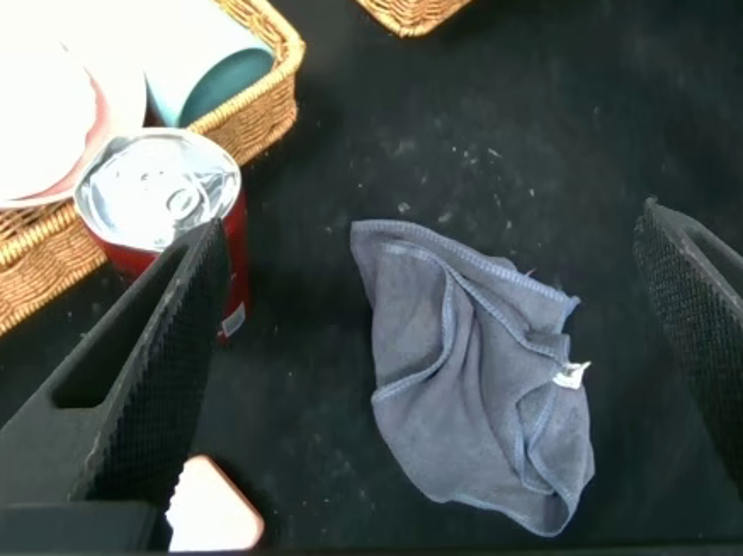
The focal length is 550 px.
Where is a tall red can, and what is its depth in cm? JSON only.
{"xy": [162, 181], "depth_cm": 20.2}
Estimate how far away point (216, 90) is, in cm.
31.9
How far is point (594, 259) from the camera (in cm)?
39.7
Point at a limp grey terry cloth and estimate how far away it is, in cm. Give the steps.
Position in the image: (478, 400)
Edge pixels: (461, 245), (488, 509)
Apparent size = √((488 − 461)² + (509 − 245)²) = 265 px
Actual size ≈ 15.4 cm
Distance = focal length × actual size / apparent size = 550 × 15.4 / 265 = 32.0 cm
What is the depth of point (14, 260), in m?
0.265
